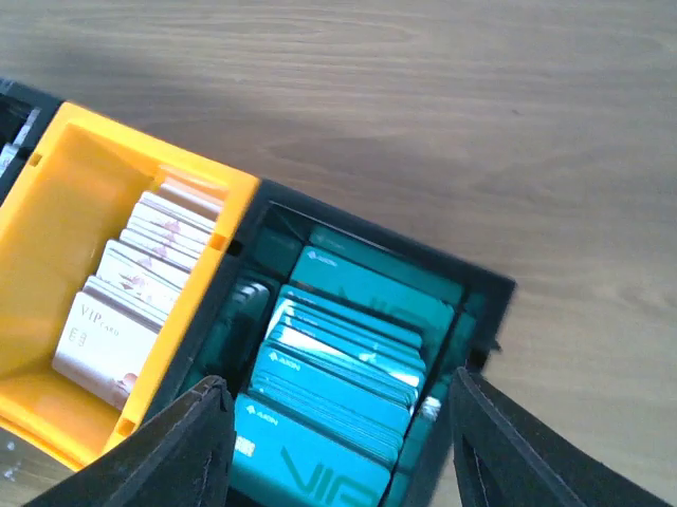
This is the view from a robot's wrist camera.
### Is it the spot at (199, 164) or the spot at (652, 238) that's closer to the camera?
The spot at (199, 164).

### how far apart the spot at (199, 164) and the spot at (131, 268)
10.1cm.

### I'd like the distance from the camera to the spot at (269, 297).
23.5cm.

